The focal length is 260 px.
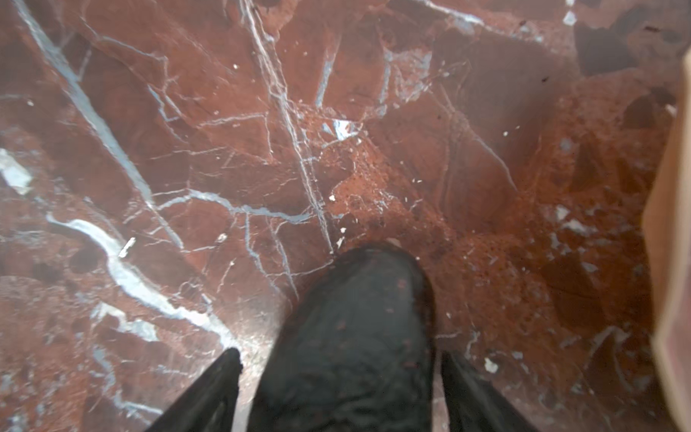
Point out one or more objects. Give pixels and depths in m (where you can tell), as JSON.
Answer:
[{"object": "avocado", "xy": [352, 300]}, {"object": "bowl", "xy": [689, 221]}, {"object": "bench", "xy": [218, 103], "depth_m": 0.132}]

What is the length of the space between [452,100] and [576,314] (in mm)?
108

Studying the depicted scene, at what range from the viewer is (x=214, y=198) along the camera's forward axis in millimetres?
129

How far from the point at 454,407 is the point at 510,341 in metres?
0.05

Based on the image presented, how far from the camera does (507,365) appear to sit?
0.12 metres

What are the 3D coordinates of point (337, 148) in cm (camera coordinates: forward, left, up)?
(12.9, 0.5, 3.1)

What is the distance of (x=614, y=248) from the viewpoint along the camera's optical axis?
121 millimetres

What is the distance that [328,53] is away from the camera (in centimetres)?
13.2

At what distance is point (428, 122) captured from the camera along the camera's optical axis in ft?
0.42

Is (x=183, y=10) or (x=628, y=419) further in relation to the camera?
(x=183, y=10)

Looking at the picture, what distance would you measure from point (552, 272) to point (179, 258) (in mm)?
179

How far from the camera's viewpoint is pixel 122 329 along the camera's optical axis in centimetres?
12.6

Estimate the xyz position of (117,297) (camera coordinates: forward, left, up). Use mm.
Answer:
(128, 116, -39)

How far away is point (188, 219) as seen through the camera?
12.9cm

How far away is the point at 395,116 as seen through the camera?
129 millimetres

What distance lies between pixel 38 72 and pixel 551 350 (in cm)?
29.6
